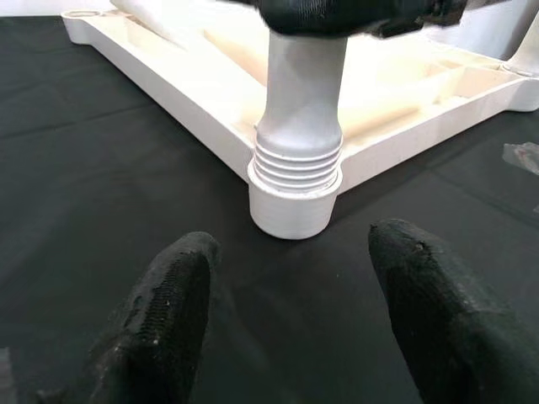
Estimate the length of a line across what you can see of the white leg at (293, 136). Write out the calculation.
Actual span: about 4.2 cm
Endpoints: (257, 134), (341, 140)
Apparent span = sqrt((341 - 257)^2 + (140 - 134)^2) = 84 px
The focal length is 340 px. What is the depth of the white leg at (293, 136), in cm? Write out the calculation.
Distance from the camera = focal length * actual span / apparent span = 340 * 4.2 / 84 = 17.0 cm
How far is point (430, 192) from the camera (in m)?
0.26
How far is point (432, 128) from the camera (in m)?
0.27
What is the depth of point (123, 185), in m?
0.23
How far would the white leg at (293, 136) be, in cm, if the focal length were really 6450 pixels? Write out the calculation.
Distance from the camera = focal length * actual span / apparent span = 6450 * 4.2 / 84 = 322.5 cm
